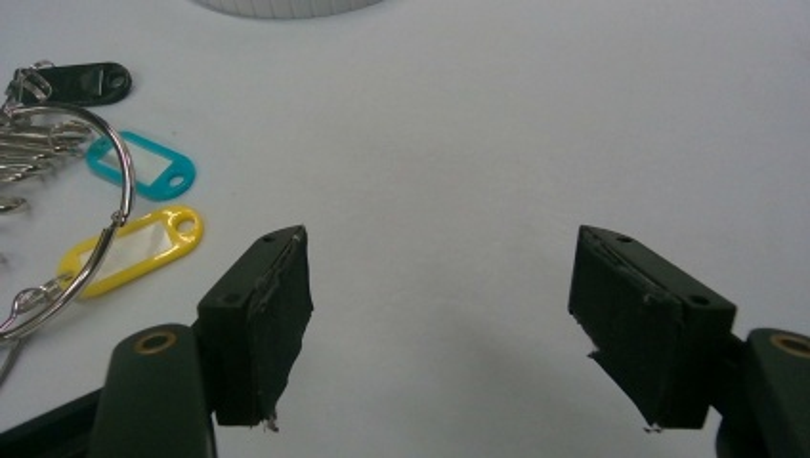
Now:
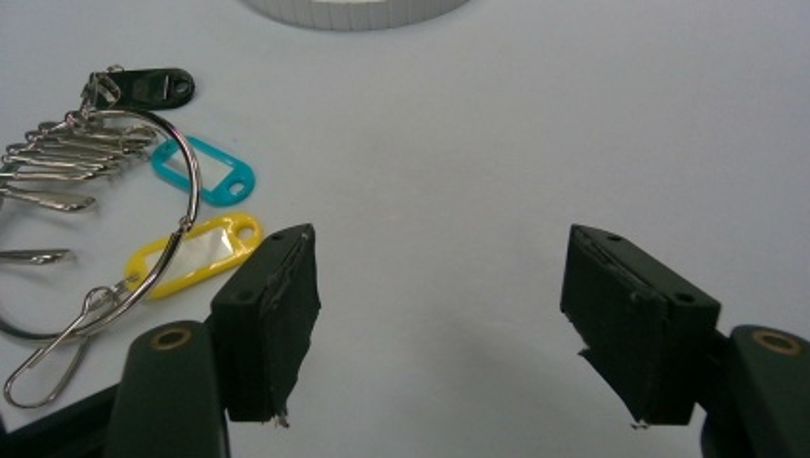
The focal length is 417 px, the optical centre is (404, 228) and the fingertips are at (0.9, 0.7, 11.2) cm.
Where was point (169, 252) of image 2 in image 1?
[100, 248]
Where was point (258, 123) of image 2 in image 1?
[199, 115]
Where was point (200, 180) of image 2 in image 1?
[134, 175]
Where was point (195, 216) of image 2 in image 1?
[129, 210]
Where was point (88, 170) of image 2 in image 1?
[17, 171]
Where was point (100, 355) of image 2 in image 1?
[33, 359]
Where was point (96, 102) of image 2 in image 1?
[22, 99]
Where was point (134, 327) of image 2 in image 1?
[71, 327]
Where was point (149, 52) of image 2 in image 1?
[84, 46]
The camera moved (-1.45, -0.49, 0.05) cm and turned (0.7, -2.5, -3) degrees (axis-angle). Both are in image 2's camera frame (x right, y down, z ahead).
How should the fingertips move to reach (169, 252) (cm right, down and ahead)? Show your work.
Same point in image 1: (100, 248)
Lens distortion: small
Without the rotation = (100, 248) rotated by (-0.7, 2.5, 3) degrees = (126, 237)
Shift in x = 126 - 169 = -43 px
Pixels from centre = 126 - 404 = -278 px
Depth = (focal length × move right - pixels from centre × move ahead) / shift = (417 × (-1.45) - (-278) × 0.05) / (-43) = (-604.65 - (-13.9)) / (-43) = -590.75 / (-43) = 13.7 cm
Right of the camera = (x - centre x) × depth / focal length = (169 - 404) × 13.7 / 417 = -7.7 cm
Down from the camera = (y - centre y) × depth / focal length = (252 - 228) × 13.7 / 417 = 0.8 cm
From the fingertips = (right, down, depth) - fingertips = (-7.7, 0.8, 13.7) - (0.9, 0.7, 11.2) = (-8.6, 0.1, 2.5) cm
Between the fingers? no
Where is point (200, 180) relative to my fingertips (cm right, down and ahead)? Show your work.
Same point in image 1: (134, 175)
Lens distortion: small
Without the rotation = (134, 175) rotated by (-0.7, 2.5, 3) degrees = (162, 168)
Shift in x = 162 - 200 = -38 px
Pixels from centre = 162 - 404 = -242 px
Depth = (focal length × move right - pixels from centre × move ahead) / shift = (417 × (-1.45) - (-242) × 0.05) / (-38) = (-604.65 - (-12.1)) / (-38) = -592.55 / (-38) = 15.6 cm
Right of the camera = (x - centre x) × depth / focal length = (200 - 404) × 15.6 / 417 = -7.6 cm
Down from the camera = (y - centre y) × depth / focal length = (180 - 228) × 15.6 / 417 = -1.8 cm
From the fingertips = (right, down, depth) - fingertips = (-7.6, -1.8, 15.6) - (0.9, 0.7, 11.2) = (-8.5, -2.5, 4.4) cm
Between the fingers? no
